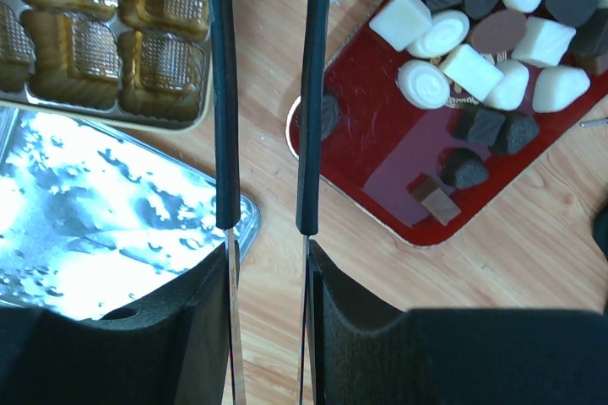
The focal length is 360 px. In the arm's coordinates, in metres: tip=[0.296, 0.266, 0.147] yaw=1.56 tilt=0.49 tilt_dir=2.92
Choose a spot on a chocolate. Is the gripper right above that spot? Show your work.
Chocolate: at (592, 41)
Going straight down, the gripper lands at: (258, 161)
Gap right in the picture: about 0.212 m
Gap up in the picture: about 0.082 m
Picture right, in the arm's axes = (cos(yaw), sin(yaw)) = (cos(1.56), sin(1.56)) = (0.011, 1.000)
Picture up, in the arm's axes = (-sin(yaw), cos(yaw)) = (-1.000, 0.011)
Move = gap right * picture right + gap up * picture up = 0.212 * (0.011, 1.000) + 0.082 * (-1.000, 0.011) = (-0.080, 0.213) m
Target = tip + move = (0.296, 0.266) + (-0.080, 0.213) = (0.216, 0.479) m
Distance to move = sqrt((-0.080)^2 + 0.213^2) = 0.228 m
Lined up (within 0.02 m)? 0.228 >= 0.02, so no
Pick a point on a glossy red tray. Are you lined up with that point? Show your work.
Glossy red tray: at (388, 139)
Going straight down, the gripper lands at: (258, 161)
Gap right in the picture: about 0.096 m
Gap up in the picture: about 0.015 m
Picture right, in the arm's axes = (cos(yaw), sin(yaw)) = (cos(1.56), sin(1.56)) = (0.011, 1.000)
Picture up, in the arm's axes = (-sin(yaw), cos(yaw)) = (-1.000, 0.011)
Move = gap right * picture right + gap up * picture up = 0.096 * (0.011, 1.000) + 0.015 * (-1.000, 0.011) = (-0.014, 0.096) m
Target = tip + move = (0.296, 0.266) + (-0.014, 0.096) = (0.282, 0.362) m
Distance to move = sqrt((-0.014)^2 + 0.096^2) = 0.097 m
Lined up (within 0.02 m)? 0.097 >= 0.02, so no
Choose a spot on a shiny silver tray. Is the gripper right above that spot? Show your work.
Shiny silver tray: at (89, 221)
Going straight down, the gripper lands at: (258, 161)
Gap right in the picture: about -0.128 m
Gap up in the picture: about -0.042 m
Picture right, in the arm's axes = (cos(yaw), sin(yaw)) = (cos(1.56), sin(1.56)) = (0.011, 1.000)
Picture up, in the arm's axes = (-sin(yaw), cos(yaw)) = (-1.000, 0.011)
Move = gap right * picture right + gap up * picture up = -0.128 * (0.011, 1.000) + (-0.042) * (-1.000, 0.011) = (0.041, -0.128) m
Target = tip + move = (0.296, 0.266) + (0.041, -0.128) = (0.337, 0.138) m
Distance to move = sqrt(0.041^2 + (-0.128)^2) = 0.134 m
Lined up (within 0.02 m)? 0.134 >= 0.02, so no
